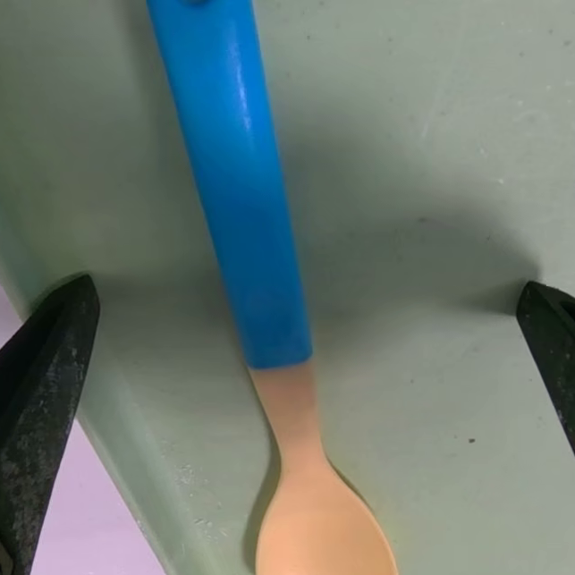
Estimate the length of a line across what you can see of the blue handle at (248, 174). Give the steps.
Real size: about 1.5 cm
Endpoints: (197, 188), (279, 166)
Size in pixels = sqrt((279 - 197)^2 + (188 - 166)^2) = 85 px
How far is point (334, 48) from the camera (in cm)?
10.1
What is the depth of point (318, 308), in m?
0.132
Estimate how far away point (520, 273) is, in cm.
12.4
